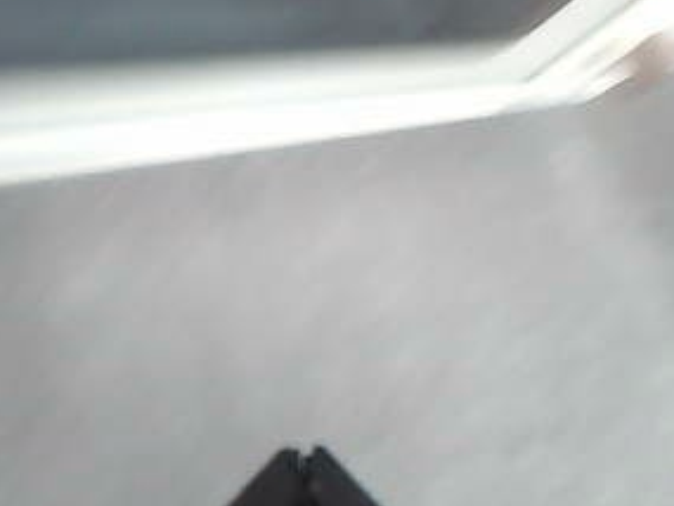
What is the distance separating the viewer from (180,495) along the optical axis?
335 mm

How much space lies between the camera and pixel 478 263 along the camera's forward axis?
434 millimetres

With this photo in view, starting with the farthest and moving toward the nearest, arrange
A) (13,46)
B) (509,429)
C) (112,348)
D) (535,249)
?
(535,249) → (509,429) → (112,348) → (13,46)

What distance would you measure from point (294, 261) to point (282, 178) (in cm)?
3.3

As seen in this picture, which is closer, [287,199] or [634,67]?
[287,199]

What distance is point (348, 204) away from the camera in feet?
1.347

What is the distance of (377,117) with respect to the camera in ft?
1.349

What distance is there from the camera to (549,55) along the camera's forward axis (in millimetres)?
405

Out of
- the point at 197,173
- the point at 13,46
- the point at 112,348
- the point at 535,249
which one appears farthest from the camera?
the point at 535,249

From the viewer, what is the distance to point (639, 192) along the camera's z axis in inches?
19.67

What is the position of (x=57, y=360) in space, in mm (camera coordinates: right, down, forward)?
(-86, 33, 330)

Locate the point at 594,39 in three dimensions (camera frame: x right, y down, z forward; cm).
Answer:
(9.5, -7.9, 40.1)

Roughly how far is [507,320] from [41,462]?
0.645 feet

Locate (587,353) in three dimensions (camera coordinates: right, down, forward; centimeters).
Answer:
(10.3, 4.2, 44.7)

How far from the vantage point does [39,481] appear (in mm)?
313

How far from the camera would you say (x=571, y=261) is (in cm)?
46.1

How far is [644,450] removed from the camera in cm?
44.4

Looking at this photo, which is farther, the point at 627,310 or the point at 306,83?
the point at 627,310

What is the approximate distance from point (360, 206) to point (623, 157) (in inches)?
6.09

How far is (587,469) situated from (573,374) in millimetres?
38

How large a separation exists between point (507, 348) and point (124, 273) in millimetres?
159

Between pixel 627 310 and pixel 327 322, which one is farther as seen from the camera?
pixel 627 310

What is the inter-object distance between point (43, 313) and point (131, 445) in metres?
0.050
